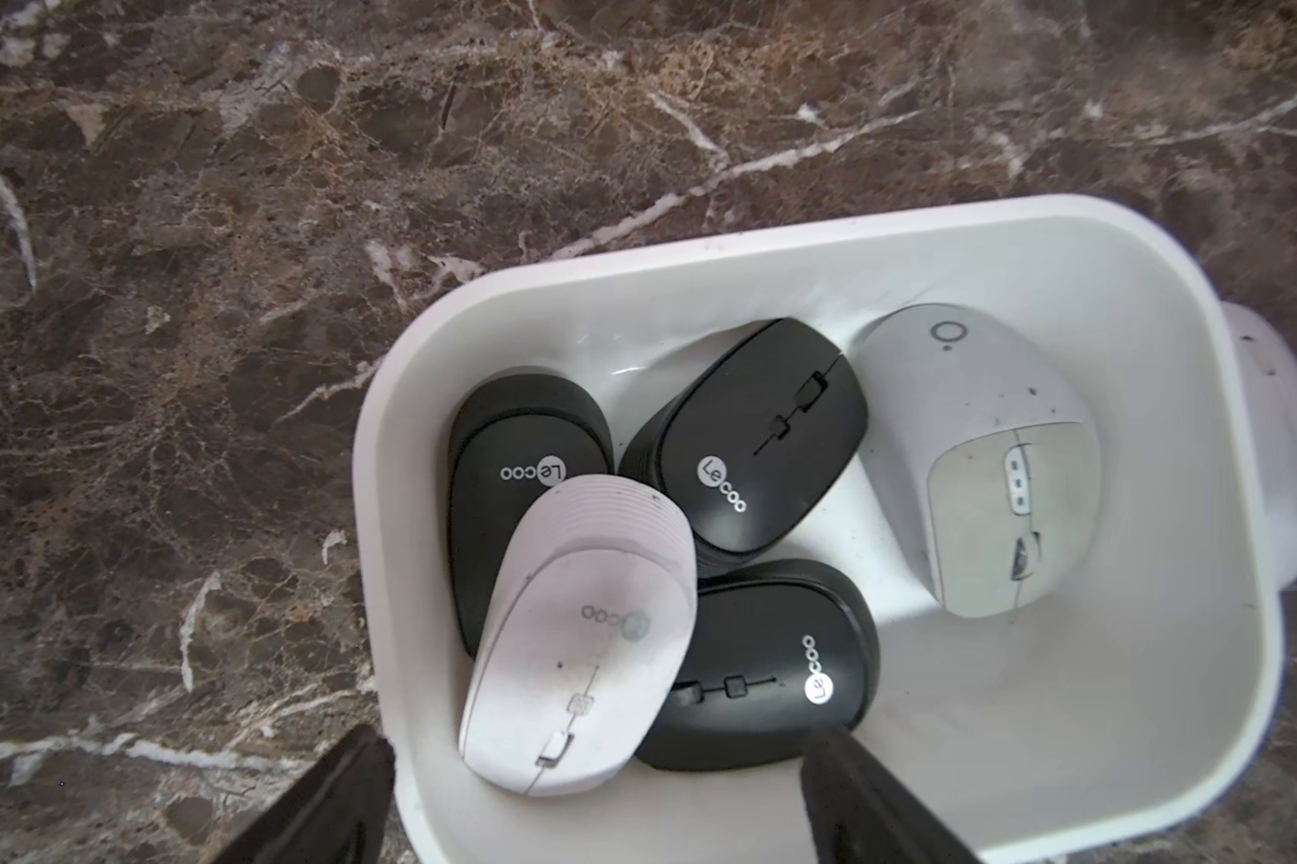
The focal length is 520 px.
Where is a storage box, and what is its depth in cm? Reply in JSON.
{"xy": [1072, 719], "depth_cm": 17.3}
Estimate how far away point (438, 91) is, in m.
0.198
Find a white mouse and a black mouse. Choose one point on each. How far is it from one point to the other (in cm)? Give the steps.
White mouse: pixel (591, 613), depth ≈ 13.7 cm
Black mouse: pixel (745, 450), depth ≈ 16.8 cm
Difference in the image plane ≈ 6.4 cm
Depth difference = 16.8 - 13.7 = 3.1 cm
Total distance = √(difference in the image plane² + depth difference²) = √(6.4² + 3.1²) = 7.1 cm
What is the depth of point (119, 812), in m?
0.182
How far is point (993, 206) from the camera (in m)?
0.140
